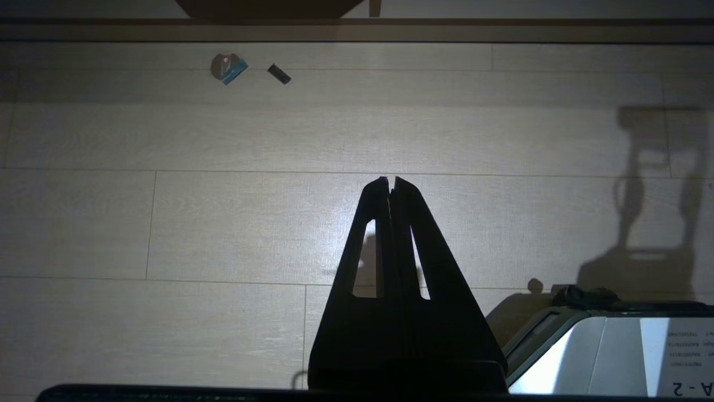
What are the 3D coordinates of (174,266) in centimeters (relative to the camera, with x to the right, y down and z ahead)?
(-32.6, 10.6, 64.3)

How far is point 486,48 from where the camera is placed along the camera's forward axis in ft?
2.21

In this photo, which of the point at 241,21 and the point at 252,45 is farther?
the point at 252,45

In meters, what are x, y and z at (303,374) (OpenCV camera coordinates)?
(-0.092, 0.284, 0.612)

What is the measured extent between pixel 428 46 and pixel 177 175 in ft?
1.72

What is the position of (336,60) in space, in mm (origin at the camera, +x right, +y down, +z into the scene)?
(-41, -275, 681)

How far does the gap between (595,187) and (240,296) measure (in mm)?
653

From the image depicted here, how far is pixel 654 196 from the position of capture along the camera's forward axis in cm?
63.1

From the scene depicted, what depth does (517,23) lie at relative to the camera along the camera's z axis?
61.1 cm

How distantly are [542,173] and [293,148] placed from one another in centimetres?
44.9

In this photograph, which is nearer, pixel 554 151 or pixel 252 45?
pixel 554 151

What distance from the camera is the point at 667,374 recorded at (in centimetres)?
36.8

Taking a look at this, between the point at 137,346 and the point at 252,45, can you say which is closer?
the point at 137,346

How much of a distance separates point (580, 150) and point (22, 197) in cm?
103.3

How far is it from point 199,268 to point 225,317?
0.323 feet

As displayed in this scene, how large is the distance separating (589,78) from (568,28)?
0.10m

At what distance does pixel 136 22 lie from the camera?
0.63 m

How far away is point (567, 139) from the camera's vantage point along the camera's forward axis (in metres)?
0.65

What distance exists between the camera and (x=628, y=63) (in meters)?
0.66

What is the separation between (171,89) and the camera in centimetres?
68.5

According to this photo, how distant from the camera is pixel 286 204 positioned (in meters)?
0.65
